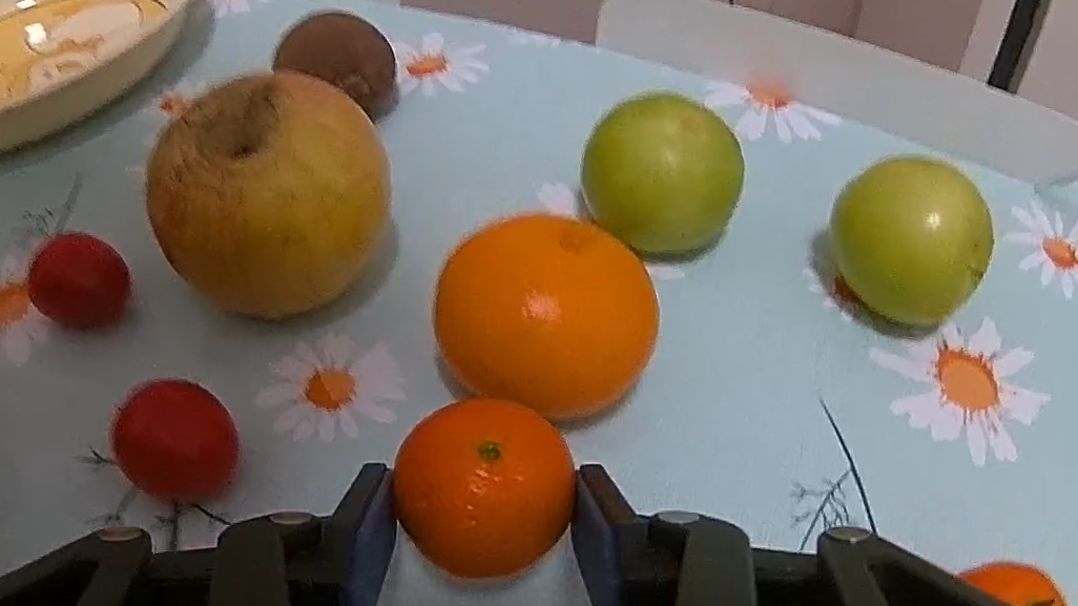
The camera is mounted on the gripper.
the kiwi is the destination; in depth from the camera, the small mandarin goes farther
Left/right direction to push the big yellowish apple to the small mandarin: right.
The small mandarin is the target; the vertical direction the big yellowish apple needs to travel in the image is down.
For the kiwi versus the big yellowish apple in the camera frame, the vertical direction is up.
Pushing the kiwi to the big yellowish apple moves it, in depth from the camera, closer
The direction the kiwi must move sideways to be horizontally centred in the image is right.
